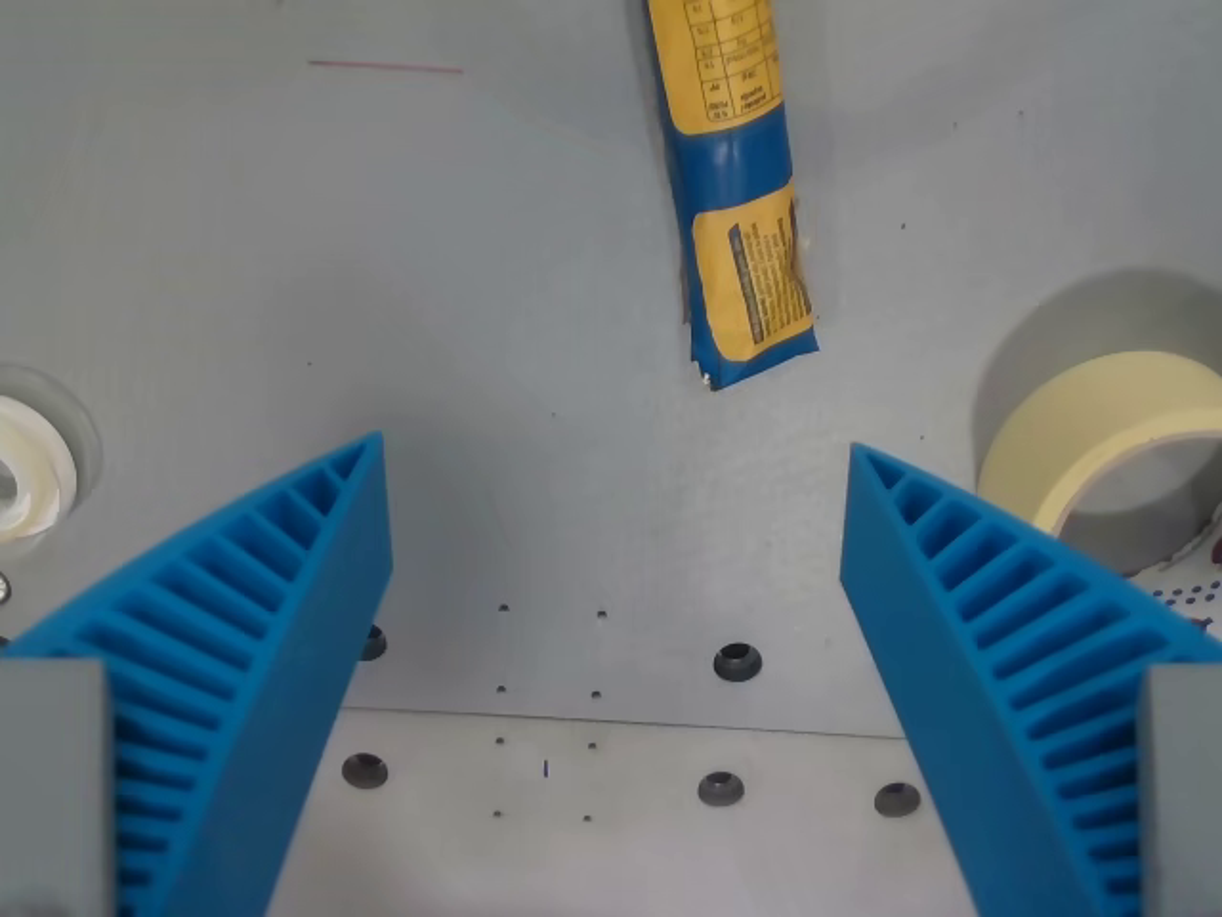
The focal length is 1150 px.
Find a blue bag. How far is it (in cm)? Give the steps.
Location: (734, 190)
Edges: (674, 196), (794, 180)
Apparent span = sqrt((794 - 674)^2 + (196 - 180)^2) = 121 px
Physical span ≈ 3.5 cm
Depth = focal length * physical span / apparent span = 1150 * 3.5 / 121 = 33.3 cm
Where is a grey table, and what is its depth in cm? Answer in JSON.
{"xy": [382, 287], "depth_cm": 37.1}
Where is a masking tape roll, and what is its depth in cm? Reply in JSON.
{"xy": [1106, 449], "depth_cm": 34.1}
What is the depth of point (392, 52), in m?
0.340
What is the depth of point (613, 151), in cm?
35.3
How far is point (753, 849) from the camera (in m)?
0.473
